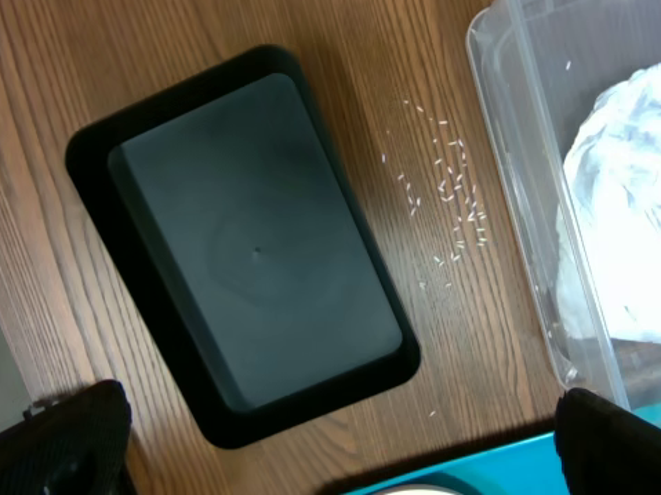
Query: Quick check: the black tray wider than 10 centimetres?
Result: yes
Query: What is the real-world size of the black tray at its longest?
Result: 28.7 centimetres
